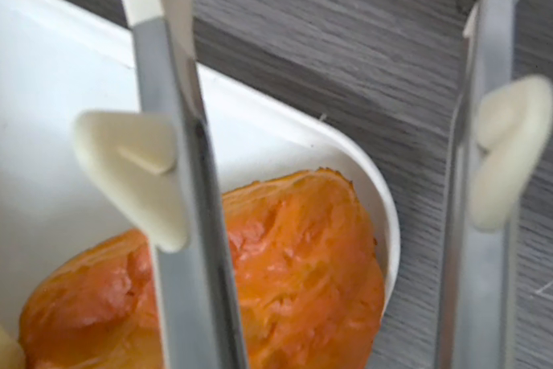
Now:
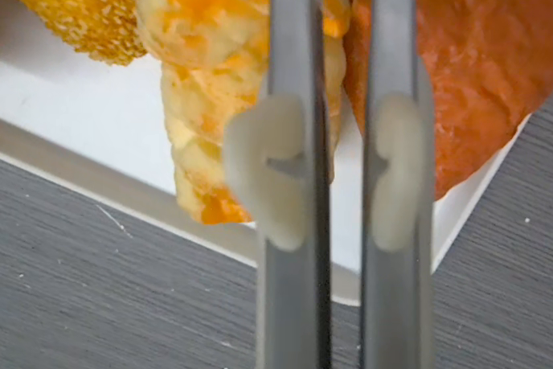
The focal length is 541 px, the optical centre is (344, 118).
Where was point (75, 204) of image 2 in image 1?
out of view
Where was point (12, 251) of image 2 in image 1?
out of view
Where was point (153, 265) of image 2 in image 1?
out of view
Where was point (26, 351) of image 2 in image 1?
out of view
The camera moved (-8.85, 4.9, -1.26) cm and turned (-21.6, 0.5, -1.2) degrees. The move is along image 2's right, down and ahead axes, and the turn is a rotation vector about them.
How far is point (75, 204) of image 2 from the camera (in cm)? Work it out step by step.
In image 1: out of view, so can't triangulate
Depth: about 25.1 cm
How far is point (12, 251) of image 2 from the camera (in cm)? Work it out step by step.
In image 1: out of view, so can't triangulate
Depth: about 26.3 cm
